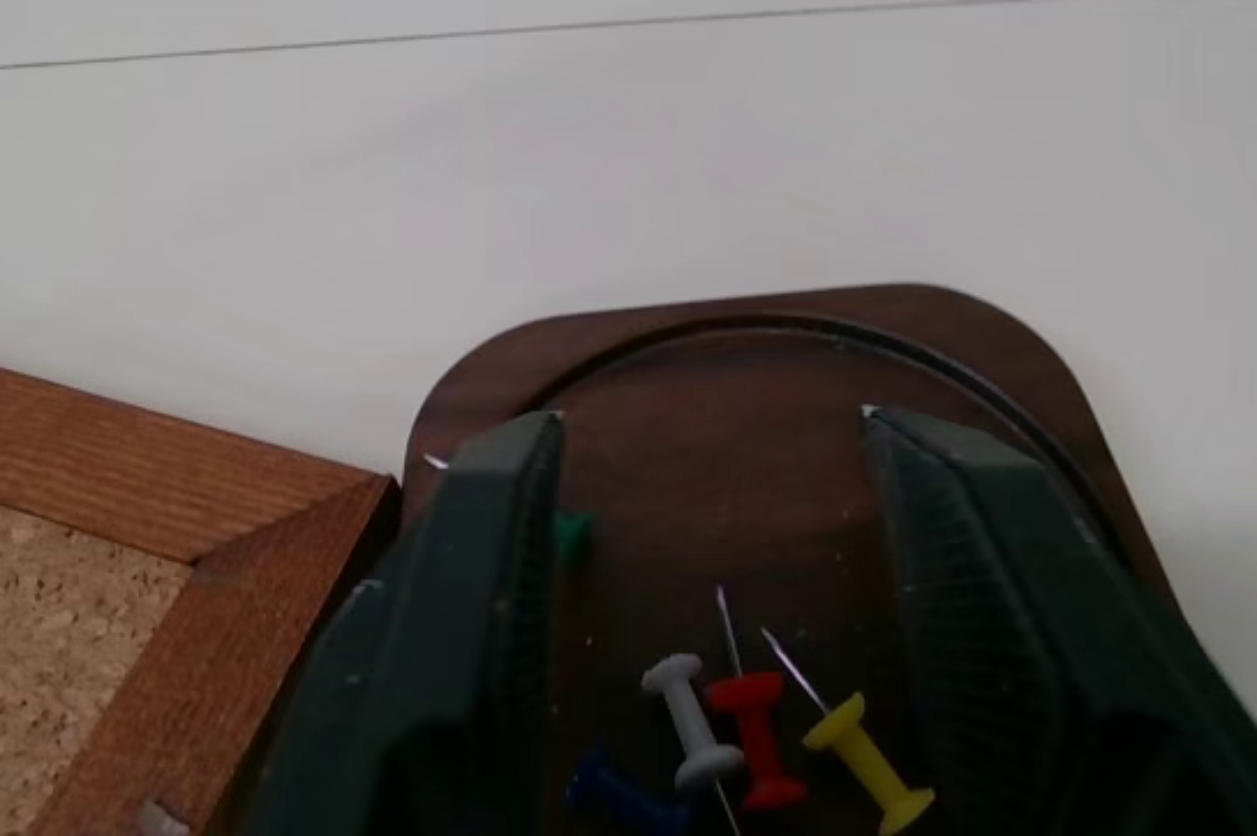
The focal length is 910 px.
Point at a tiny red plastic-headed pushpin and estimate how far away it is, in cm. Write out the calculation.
Pixel: (749, 693)
Edge pixels: (723, 627), (784, 807)
Size in pixels = √((784 - 723)² + (807 - 627)²) = 190 px
Real size ≈ 2.1 cm
Depth = focal length × real size / size in pixels = 910 × 2.1 / 190 = 10.1 cm
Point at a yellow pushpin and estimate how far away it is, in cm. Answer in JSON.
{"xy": [835, 733], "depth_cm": 10.0}
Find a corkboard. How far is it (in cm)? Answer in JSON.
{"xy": [24, 617], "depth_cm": 11.4}
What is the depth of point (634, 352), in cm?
13.8
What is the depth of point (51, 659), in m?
0.110
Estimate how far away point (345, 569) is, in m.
0.113
